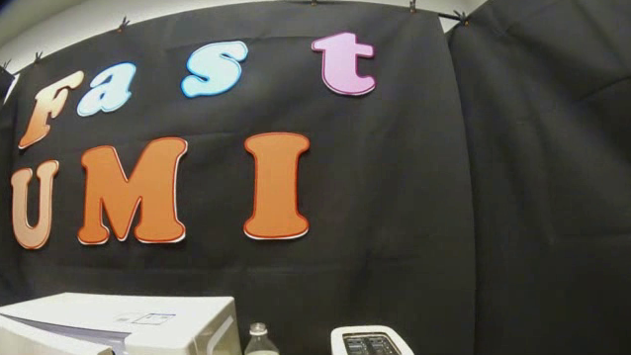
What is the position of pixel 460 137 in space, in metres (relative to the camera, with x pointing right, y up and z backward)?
(0.446, 0.159, -0.923)

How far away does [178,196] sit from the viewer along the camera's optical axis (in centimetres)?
80.2

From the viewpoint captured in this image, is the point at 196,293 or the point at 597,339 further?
the point at 196,293

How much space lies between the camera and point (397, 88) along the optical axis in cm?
96.6

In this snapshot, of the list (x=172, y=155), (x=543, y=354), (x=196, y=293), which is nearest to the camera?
(x=543, y=354)

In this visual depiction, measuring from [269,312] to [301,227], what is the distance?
10.35 inches

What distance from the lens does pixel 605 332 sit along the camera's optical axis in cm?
35.7

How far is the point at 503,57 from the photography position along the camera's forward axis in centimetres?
85.4

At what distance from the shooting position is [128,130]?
85.5 centimetres

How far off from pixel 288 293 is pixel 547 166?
2.492 ft

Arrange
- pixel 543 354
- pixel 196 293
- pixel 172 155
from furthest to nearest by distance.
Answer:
pixel 172 155
pixel 196 293
pixel 543 354

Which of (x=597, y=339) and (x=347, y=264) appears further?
(x=347, y=264)

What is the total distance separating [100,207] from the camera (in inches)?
30.70

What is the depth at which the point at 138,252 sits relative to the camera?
757mm

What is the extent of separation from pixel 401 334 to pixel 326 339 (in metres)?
0.20

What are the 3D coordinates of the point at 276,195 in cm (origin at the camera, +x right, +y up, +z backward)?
(-10.2, -5.0, -82.2)

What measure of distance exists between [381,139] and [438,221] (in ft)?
1.02

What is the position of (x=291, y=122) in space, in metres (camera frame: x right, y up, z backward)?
(-0.071, 0.180, -0.891)

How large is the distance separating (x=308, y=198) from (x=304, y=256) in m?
0.17

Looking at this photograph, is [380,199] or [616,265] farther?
[380,199]

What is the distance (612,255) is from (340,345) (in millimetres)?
584

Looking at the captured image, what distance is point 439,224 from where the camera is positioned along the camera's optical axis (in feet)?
2.70

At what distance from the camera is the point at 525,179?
0.71 metres
